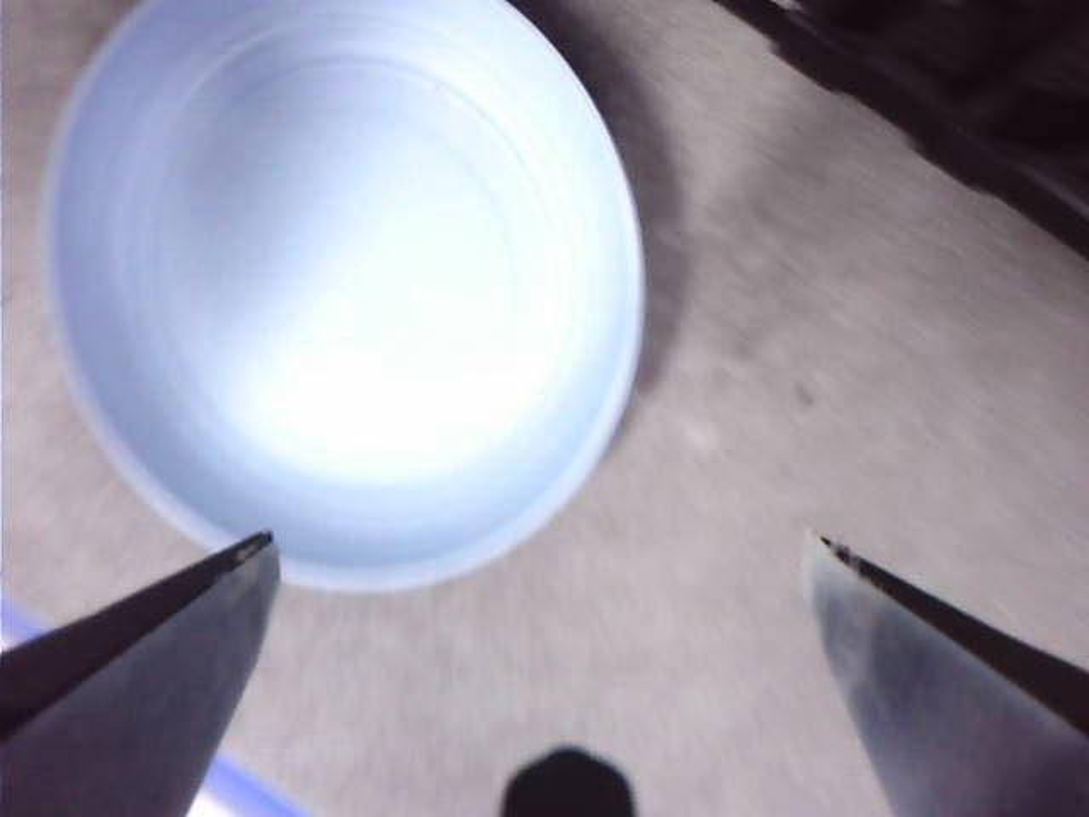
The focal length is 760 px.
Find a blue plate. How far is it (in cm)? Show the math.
Pixel: (341, 273)
Edge pixels: (53, 295), (644, 295)
Size in pixels = 644 - 53 = 591 px
Real size ≈ 20.1 cm
Distance = focal length × real size / size in pixels = 760 × 20.1 / 591 = 25.8 cm
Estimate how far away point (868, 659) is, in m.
0.114
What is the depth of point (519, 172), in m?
0.249
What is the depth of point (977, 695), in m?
0.092
